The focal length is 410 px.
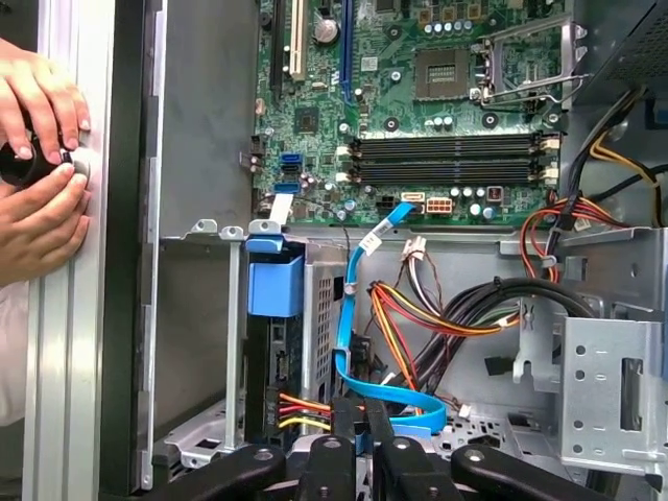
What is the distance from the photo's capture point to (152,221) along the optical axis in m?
0.211

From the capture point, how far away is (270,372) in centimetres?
20.9

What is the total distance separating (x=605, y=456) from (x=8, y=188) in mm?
498

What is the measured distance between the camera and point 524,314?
0.871 feet

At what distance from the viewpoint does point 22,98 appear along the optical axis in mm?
373

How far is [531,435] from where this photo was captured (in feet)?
0.954

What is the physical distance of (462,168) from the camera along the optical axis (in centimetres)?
31.0

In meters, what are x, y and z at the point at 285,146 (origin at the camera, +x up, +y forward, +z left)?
(0.093, 0.352, 0.042)

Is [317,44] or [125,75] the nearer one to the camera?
[125,75]

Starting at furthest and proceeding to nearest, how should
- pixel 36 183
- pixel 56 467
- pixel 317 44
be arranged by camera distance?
pixel 56 467 → pixel 36 183 → pixel 317 44

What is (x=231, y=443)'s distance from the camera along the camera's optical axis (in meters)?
0.212

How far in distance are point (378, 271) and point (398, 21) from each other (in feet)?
0.666

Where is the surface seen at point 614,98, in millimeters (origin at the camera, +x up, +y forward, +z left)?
(113, 293, -201)

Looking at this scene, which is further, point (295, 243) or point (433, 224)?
point (433, 224)

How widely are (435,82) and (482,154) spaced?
2.70 inches

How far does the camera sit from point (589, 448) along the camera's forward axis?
16.4 centimetres

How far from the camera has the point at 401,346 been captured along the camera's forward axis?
0.270 metres

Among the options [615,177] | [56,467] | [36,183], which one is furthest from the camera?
[56,467]

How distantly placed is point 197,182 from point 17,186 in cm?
22.9

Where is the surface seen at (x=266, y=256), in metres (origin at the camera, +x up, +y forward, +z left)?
(0.000, 0.209, 0.034)

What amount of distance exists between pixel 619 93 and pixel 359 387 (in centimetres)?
26.8

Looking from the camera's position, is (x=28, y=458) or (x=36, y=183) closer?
(x=36, y=183)

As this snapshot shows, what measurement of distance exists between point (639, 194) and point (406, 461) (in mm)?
295
